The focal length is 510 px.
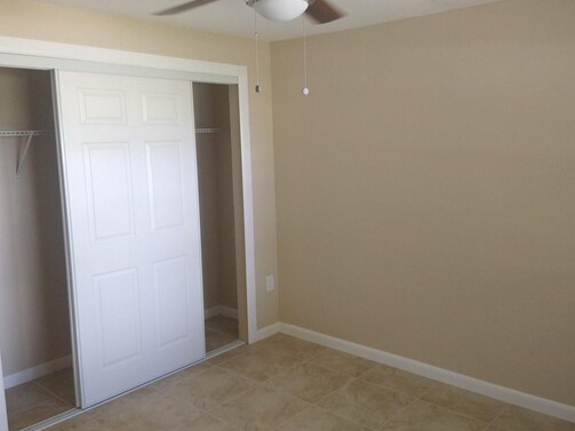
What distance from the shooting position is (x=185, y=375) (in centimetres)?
360

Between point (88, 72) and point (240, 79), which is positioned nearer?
point (88, 72)

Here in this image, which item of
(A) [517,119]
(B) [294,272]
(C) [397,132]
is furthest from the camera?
(B) [294,272]

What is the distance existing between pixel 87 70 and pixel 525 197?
8.61ft

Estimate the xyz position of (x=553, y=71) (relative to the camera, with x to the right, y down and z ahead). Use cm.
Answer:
(143, -77, 266)

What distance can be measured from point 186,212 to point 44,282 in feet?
3.65

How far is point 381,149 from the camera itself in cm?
345

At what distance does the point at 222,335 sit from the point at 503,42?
3.02 meters

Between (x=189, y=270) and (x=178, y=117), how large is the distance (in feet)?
3.58

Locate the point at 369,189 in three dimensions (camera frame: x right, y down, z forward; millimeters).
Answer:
(578, -185, 3552)

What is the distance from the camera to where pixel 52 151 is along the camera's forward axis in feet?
12.0

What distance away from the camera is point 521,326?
2.95 meters

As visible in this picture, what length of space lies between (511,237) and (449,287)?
20.8 inches

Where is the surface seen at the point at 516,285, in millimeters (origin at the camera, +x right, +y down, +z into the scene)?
(1339, 408, 2940)

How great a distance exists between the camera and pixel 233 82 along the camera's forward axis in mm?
3783

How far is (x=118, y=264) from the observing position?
3.29m

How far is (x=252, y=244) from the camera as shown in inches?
159

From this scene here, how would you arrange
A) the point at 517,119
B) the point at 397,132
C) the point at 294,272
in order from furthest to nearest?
the point at 294,272
the point at 397,132
the point at 517,119

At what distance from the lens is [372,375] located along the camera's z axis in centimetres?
350

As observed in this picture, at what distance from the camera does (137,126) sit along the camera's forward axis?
3301mm

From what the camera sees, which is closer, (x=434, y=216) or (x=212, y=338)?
(x=434, y=216)

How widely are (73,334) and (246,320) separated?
134cm
